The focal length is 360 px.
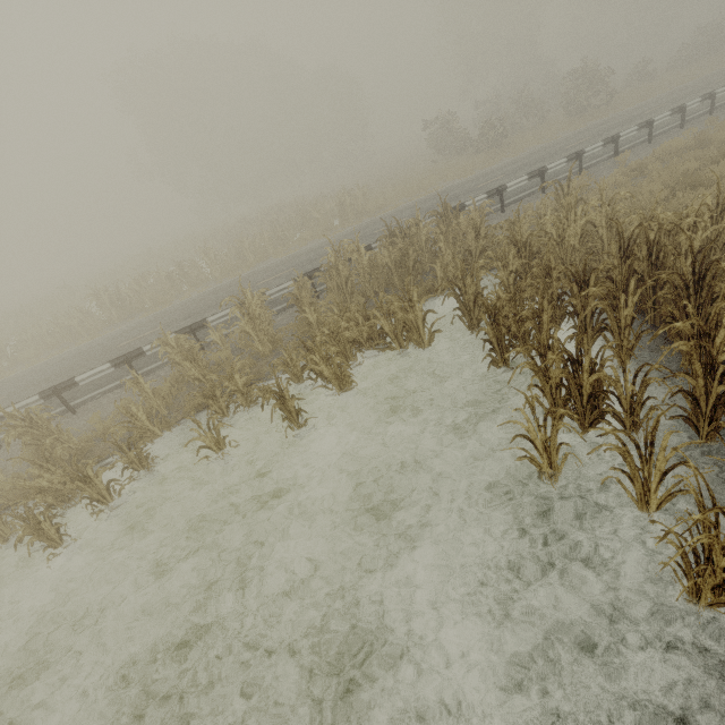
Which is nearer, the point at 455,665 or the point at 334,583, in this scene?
the point at 455,665

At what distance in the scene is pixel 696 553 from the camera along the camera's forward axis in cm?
297

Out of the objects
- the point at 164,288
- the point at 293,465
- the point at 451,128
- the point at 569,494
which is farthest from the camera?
the point at 451,128

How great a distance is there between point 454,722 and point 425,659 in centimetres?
56

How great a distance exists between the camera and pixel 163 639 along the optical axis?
5.12 m

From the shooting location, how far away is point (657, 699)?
10.0ft

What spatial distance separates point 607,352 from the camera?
642 cm

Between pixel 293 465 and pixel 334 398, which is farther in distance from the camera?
pixel 334 398

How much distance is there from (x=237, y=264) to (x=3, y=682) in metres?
18.4

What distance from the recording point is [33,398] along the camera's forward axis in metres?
10.3

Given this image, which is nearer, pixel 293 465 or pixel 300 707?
pixel 300 707

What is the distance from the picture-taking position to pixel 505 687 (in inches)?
138

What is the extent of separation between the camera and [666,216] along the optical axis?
6406mm

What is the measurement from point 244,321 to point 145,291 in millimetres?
13189

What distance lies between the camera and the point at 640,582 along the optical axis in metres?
3.72

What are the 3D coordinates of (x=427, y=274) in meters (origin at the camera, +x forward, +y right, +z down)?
(11.21, 2.01, -2.72)

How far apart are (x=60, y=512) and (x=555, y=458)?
9278 millimetres

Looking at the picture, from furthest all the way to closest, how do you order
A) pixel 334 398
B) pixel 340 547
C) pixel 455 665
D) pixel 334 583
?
pixel 334 398
pixel 340 547
pixel 334 583
pixel 455 665
